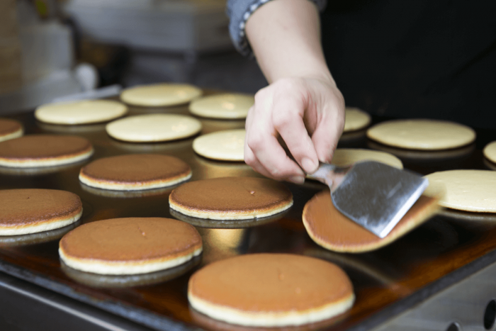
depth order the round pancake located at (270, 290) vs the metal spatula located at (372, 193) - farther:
metal spatula
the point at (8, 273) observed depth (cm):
53.3
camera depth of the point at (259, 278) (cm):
49.2
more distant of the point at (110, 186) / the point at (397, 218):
point at (110, 186)
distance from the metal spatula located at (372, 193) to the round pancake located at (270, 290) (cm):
12.4
